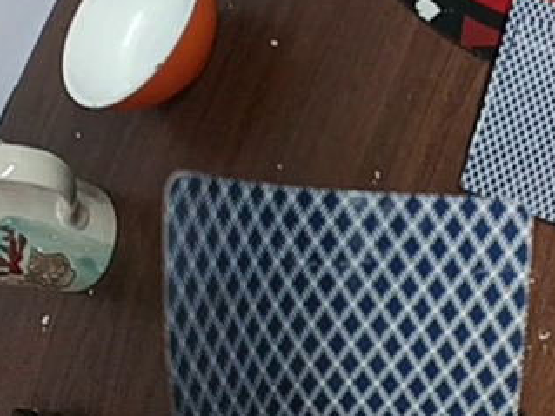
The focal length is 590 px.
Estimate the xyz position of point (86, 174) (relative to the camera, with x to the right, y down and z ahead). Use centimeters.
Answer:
(-13.9, -2.2, 41.0)

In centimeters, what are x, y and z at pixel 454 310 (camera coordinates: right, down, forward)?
(2.4, 1.5, 7.8)

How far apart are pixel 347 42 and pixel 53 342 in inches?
11.12

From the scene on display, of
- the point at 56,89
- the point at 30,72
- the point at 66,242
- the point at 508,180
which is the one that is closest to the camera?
the point at 508,180

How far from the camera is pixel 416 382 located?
0.079 metres

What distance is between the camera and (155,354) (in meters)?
0.334

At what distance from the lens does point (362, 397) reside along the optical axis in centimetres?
8.0

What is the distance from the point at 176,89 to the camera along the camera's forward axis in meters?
0.344

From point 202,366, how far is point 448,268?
1.48 inches

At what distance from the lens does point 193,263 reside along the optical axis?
0.082 metres

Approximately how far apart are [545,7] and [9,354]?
1.415 feet

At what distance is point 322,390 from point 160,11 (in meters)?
0.342

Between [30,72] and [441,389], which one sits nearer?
[441,389]

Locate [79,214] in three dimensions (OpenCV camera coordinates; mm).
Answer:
(-121, 6, 344)

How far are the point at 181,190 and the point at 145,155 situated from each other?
12.07 inches

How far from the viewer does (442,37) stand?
0.279 m

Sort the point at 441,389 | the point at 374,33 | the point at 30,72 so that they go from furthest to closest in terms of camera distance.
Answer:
1. the point at 30,72
2. the point at 374,33
3. the point at 441,389

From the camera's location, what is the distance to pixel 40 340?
1.307ft

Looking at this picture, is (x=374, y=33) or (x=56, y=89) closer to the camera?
(x=374, y=33)

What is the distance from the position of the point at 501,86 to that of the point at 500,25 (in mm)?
36

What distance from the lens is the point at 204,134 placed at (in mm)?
352

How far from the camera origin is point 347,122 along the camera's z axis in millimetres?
298
